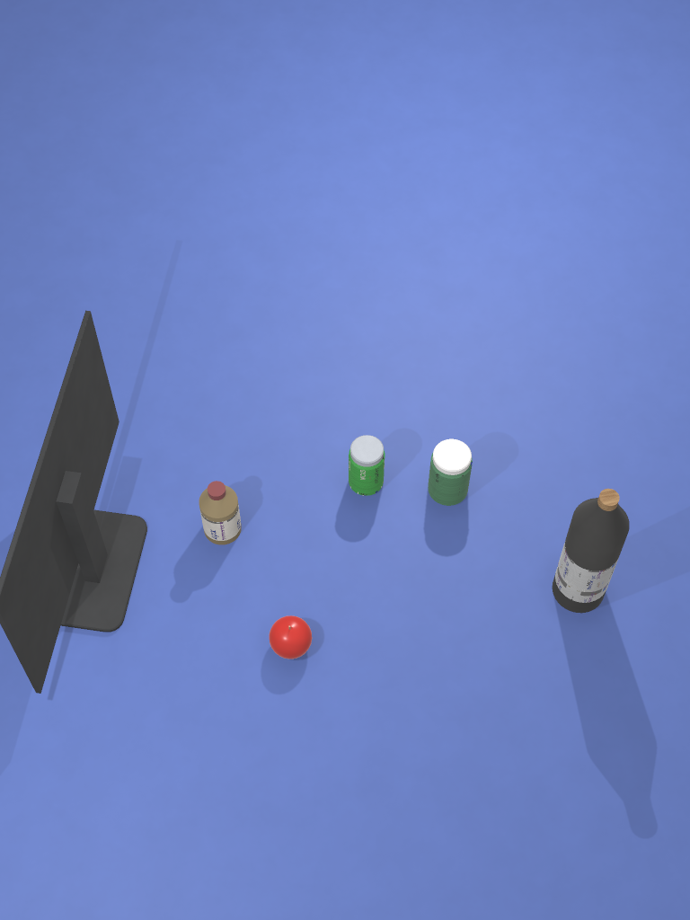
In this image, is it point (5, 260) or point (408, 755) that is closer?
point (408, 755)

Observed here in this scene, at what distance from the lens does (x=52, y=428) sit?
1.974 m

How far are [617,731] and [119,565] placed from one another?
86.5 centimetres

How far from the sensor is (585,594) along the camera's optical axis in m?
2.183

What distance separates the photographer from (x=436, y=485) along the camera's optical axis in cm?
230.5

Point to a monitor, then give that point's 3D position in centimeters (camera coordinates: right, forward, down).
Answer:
(63,526), at (-43.9, 209.4, 10.3)

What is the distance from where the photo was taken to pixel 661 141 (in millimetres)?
2810

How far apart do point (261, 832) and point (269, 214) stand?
1247mm

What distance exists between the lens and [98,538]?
7.261ft

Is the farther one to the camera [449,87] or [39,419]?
[449,87]

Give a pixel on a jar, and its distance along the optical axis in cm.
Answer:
(449, 472), 225.4 cm

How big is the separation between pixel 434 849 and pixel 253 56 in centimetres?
176.2

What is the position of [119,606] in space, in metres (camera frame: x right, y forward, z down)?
(-0.376, 2.238, 0.245)

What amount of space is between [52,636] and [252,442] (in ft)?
1.721

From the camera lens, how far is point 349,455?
229.5cm

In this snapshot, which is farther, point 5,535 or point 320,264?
point 320,264

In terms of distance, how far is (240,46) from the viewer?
9.707 ft

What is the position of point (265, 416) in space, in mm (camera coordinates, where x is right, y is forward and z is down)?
(-145, 2449, -79)

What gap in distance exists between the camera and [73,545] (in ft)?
7.066
